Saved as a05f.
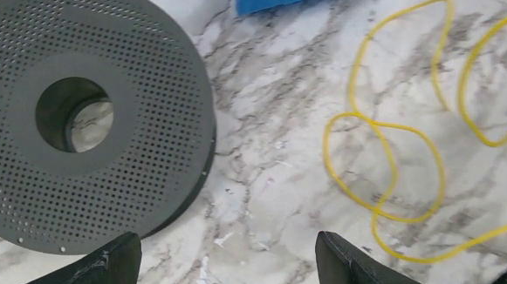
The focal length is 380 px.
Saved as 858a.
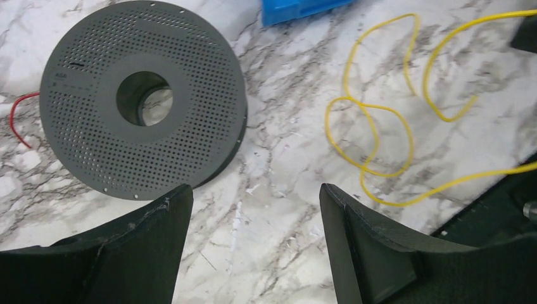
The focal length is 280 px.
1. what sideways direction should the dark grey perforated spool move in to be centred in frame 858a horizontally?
right
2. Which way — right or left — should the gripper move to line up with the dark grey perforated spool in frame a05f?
left
